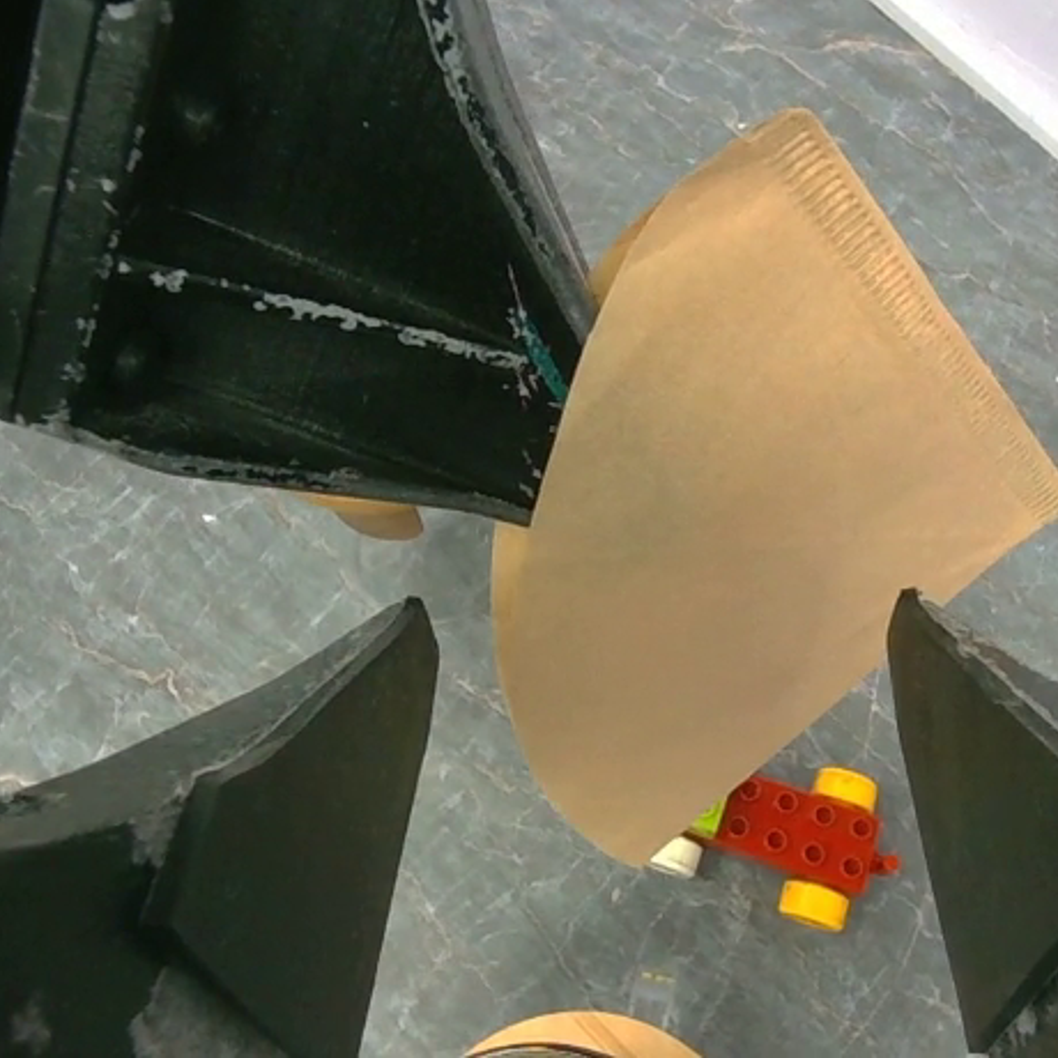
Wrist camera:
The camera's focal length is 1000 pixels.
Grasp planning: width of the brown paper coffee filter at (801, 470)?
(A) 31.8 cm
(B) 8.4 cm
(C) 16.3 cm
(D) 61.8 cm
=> B
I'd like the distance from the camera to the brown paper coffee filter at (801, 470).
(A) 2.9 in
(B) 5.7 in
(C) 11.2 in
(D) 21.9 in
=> B
